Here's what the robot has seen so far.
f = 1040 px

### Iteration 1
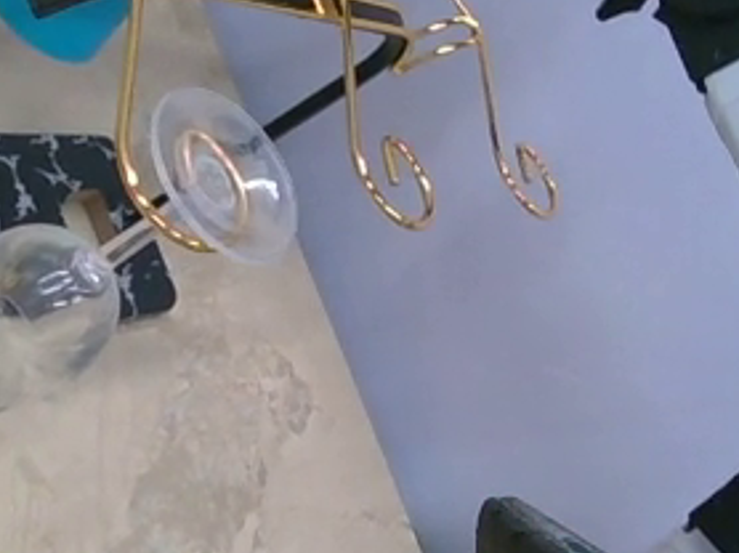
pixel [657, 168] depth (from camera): 827mm.
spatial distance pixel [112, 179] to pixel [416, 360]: 329mm.

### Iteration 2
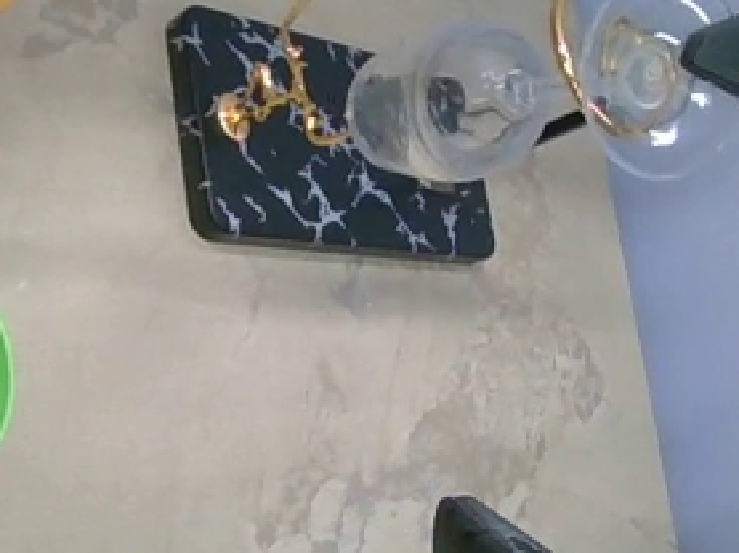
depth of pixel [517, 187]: 841mm.
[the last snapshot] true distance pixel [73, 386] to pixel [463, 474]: 302mm.
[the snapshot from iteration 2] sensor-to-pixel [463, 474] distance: 704mm.
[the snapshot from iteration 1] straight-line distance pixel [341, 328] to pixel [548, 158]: 245mm.
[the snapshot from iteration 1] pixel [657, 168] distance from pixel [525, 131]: 111mm.
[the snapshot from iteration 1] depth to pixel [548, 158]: 866mm.
